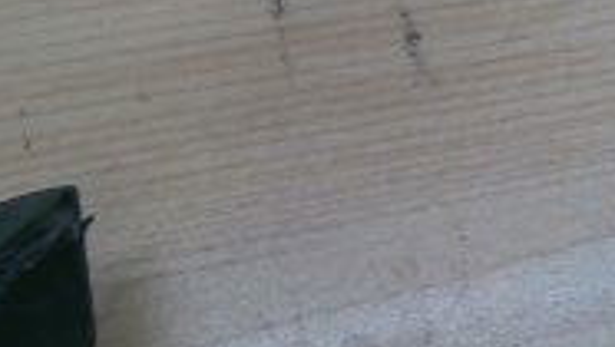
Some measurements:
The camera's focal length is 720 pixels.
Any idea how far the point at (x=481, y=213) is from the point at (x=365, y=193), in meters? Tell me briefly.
Somewhere around 0.017 metres.
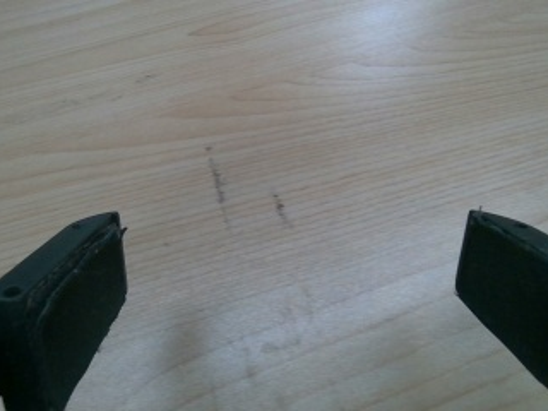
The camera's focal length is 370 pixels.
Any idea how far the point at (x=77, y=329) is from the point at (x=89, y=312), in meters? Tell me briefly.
Somewhere around 0.005 metres.
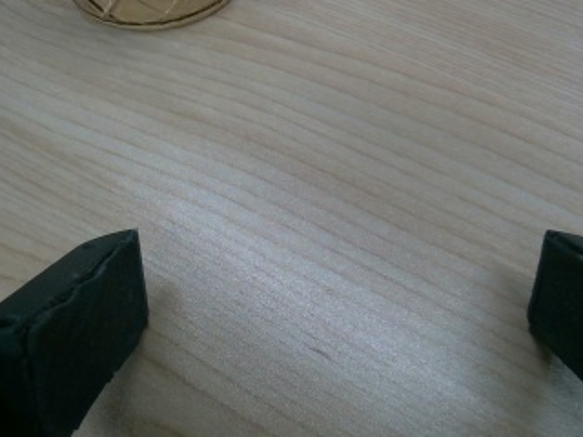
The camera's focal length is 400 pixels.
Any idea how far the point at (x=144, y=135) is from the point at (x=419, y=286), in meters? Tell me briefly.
Somewhere around 0.090 metres.
